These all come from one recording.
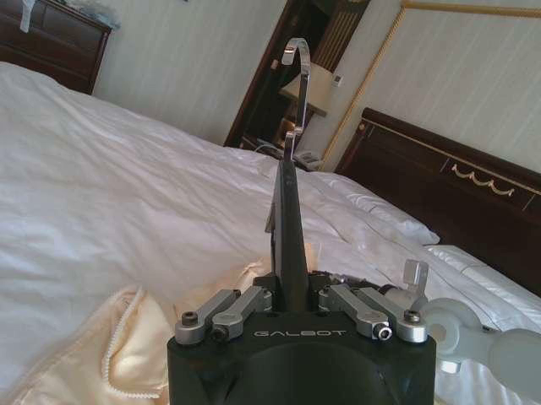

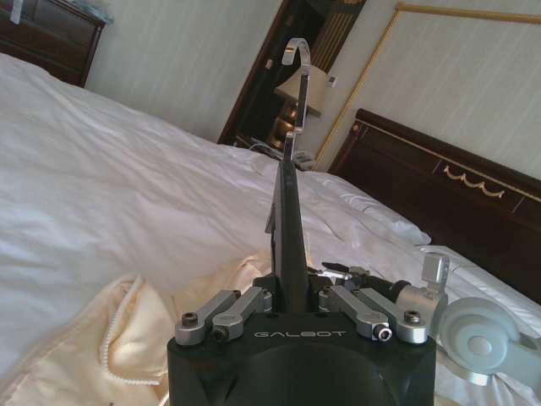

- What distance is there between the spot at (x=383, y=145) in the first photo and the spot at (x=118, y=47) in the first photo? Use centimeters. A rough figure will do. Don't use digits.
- Two hundred fifty centimetres
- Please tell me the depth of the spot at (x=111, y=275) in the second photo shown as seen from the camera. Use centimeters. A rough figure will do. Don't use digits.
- Forty-five centimetres
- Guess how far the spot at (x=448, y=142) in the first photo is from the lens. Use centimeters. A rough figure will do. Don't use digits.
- Two hundred three centimetres
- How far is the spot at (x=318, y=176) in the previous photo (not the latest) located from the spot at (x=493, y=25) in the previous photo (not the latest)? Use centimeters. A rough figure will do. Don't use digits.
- One hundred thirty-nine centimetres
